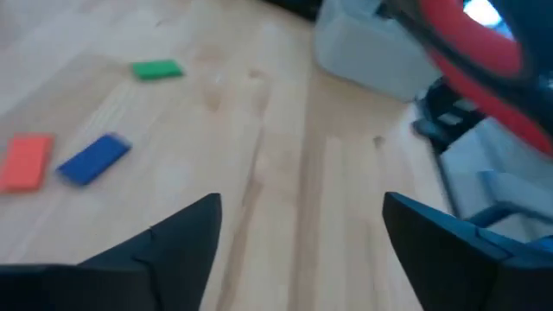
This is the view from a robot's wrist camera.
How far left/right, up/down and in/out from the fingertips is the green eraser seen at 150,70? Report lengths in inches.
Left: 5.5 in, up: 1.7 in, forward: 7.7 in.

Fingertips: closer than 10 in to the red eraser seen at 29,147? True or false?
True.

